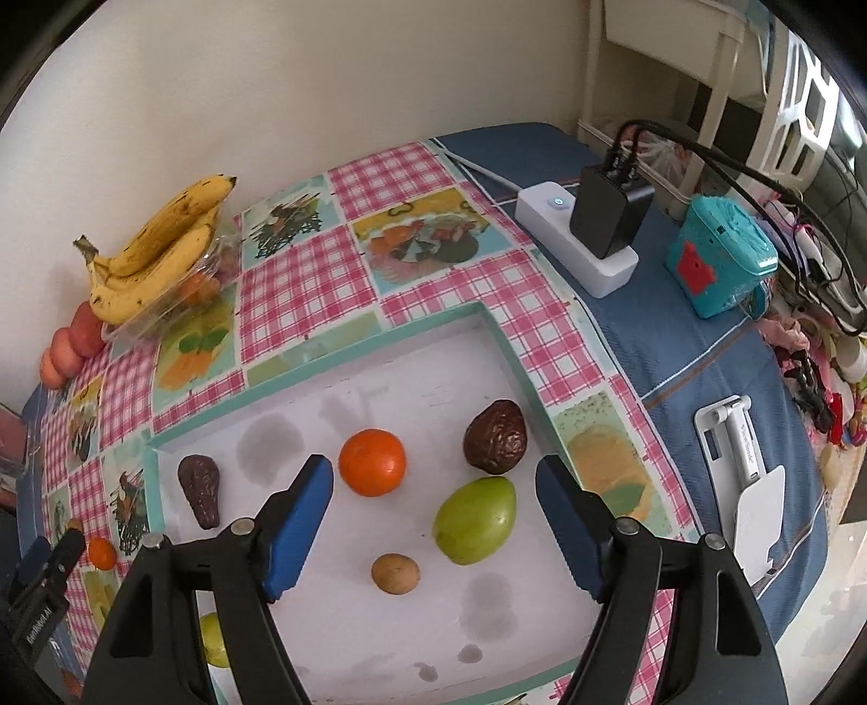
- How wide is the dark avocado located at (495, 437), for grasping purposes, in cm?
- About 4.0 cm across.
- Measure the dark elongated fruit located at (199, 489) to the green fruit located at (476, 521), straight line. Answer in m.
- Roughly 0.185 m.
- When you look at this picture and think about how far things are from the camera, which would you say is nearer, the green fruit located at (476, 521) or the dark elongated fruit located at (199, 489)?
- The green fruit, I think.
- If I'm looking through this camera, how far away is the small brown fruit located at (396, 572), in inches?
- Estimated at 6.1 in.
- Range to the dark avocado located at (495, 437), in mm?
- It's about 172 mm away.
